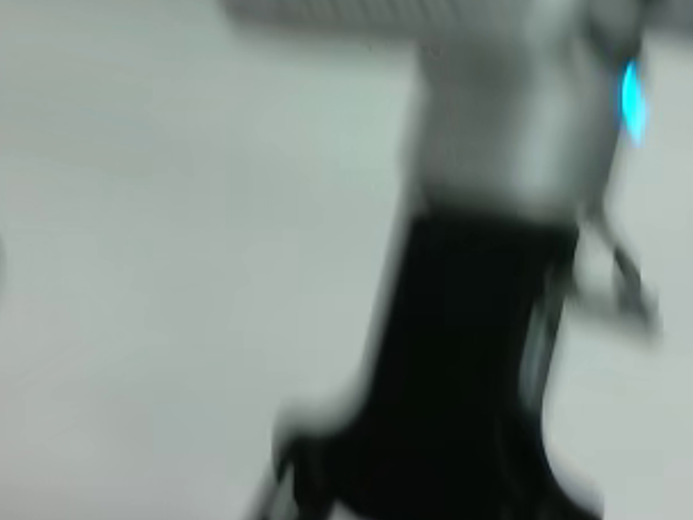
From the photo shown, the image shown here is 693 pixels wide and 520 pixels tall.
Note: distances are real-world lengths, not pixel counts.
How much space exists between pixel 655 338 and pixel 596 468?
84mm

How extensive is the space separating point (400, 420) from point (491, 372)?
2.6 cm

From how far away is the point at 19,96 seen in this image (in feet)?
2.191

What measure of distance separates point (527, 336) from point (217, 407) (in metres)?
0.215

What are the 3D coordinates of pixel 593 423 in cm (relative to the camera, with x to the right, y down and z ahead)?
(9.6, 6.3, 55.5)

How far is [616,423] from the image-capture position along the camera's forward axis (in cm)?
55.7

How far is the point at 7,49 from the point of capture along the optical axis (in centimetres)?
69.8

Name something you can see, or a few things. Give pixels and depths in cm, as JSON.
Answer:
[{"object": "white table", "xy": [137, 172], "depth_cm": 63.5}]

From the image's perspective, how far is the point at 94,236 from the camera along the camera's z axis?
23.52 inches

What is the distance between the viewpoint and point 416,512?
355 mm

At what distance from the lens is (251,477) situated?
0.509 m

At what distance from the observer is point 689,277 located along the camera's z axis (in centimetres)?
63.2

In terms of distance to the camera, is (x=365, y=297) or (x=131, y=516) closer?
(x=131, y=516)

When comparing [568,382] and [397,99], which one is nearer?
[568,382]

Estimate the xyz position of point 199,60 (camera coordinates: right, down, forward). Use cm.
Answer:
(-7.6, -10.4, 71.4)

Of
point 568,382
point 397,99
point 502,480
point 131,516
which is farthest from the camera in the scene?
point 397,99

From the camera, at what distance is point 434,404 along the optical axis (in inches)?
13.71

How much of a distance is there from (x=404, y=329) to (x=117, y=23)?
429mm
